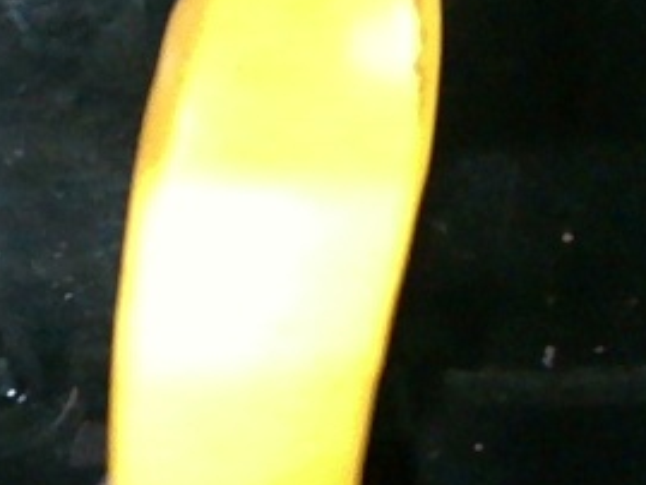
Looking through the camera, the banana at pixel <267, 279> is about 11 cm away.
The point at <68, 236> is at a depth of 15 cm.
In the real scene, the banana at pixel <267, 279> and the point at <224, 58> are separated by 3 cm, point to point.
Between the point at <363, 181> and the point at <534, 279>, the more distant from the lens is the point at <534, 279>.
The camera sees the point at <224, 58> at a depth of 10 cm.
The point at <531, 366> lies at a distance from the point at <363, 181> of about 6 cm.
